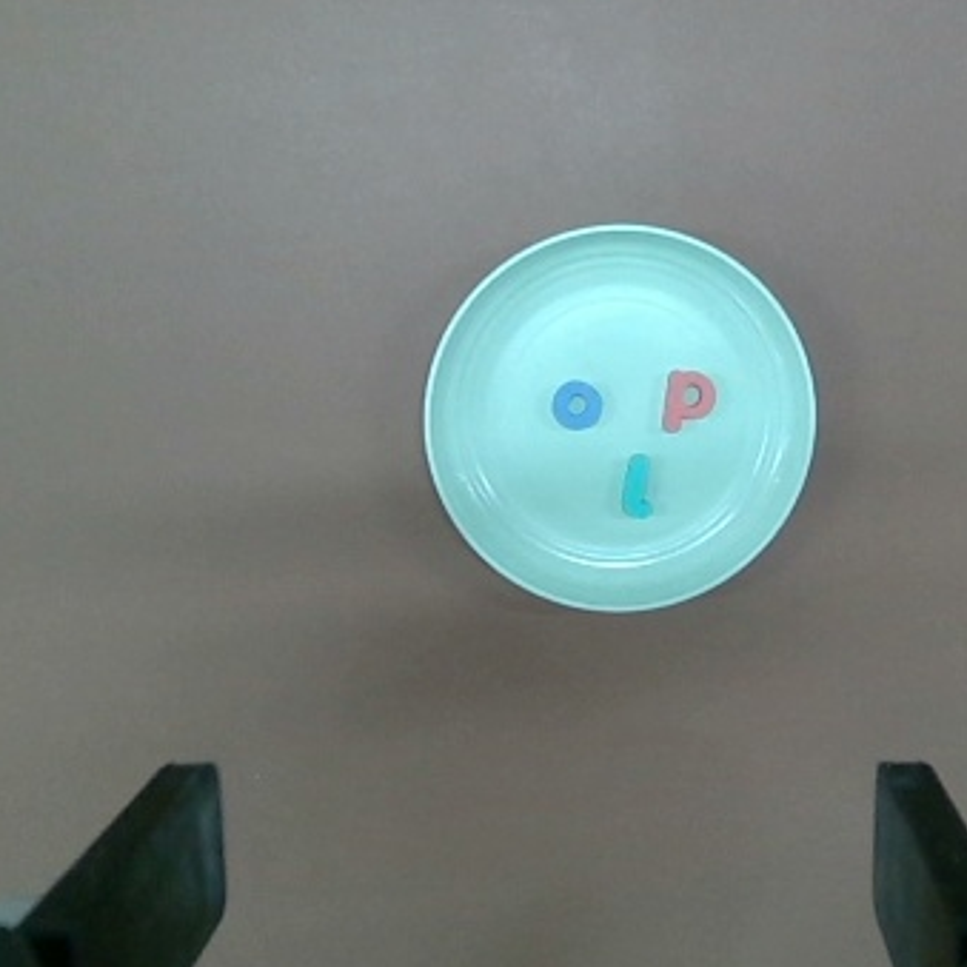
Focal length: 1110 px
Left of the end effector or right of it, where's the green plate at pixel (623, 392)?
Right.
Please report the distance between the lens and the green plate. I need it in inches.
About 22.8 inches.
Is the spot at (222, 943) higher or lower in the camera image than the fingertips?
Lower.
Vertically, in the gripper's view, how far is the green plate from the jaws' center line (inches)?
0.5 inches up.
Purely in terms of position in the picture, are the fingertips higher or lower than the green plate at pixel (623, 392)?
Lower.
